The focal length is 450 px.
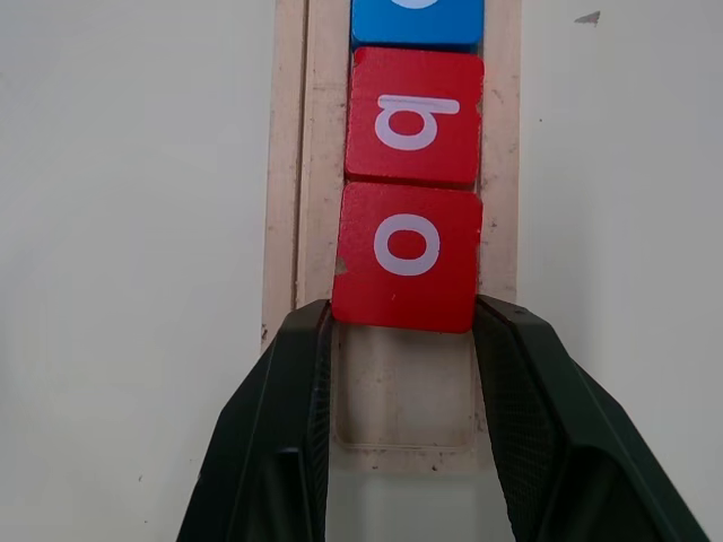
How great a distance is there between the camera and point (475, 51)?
10.9 cm

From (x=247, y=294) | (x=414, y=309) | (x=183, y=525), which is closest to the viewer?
(x=183, y=525)

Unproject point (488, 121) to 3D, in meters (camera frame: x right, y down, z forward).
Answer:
(0.035, -0.040, 0.118)

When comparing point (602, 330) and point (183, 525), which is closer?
point (183, 525)

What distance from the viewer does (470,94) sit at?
10.5cm

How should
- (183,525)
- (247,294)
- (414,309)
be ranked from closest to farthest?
(183,525), (414,309), (247,294)

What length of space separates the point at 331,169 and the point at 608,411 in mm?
82

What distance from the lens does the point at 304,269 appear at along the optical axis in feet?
0.386

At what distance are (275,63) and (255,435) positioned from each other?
0.319ft

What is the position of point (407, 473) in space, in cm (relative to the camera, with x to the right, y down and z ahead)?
(1.3, 5.3, 11.6)

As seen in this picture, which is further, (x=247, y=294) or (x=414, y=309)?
(x=247, y=294)

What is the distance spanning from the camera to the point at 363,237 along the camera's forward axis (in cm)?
9.4

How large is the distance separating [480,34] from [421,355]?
3.13 inches

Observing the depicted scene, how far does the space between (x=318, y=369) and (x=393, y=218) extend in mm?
38

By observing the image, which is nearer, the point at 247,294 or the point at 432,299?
the point at 432,299

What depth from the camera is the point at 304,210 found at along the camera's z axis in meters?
0.117

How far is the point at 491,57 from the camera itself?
0.118m

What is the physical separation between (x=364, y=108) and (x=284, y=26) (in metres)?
0.037

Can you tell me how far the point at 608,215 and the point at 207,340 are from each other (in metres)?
0.119

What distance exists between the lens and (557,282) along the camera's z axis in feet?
0.407

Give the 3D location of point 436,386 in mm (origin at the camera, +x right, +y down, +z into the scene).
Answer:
(20, 29, 112)

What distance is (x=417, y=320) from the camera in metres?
0.093

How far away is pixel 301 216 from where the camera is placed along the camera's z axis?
0.117m
